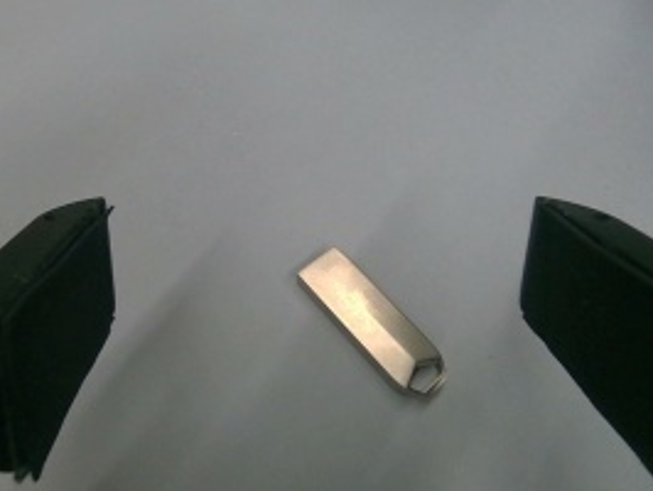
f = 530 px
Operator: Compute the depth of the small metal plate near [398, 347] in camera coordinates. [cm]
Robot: Looks like 11.6cm.
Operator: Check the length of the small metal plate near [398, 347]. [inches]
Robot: It comes to about 1.5in.
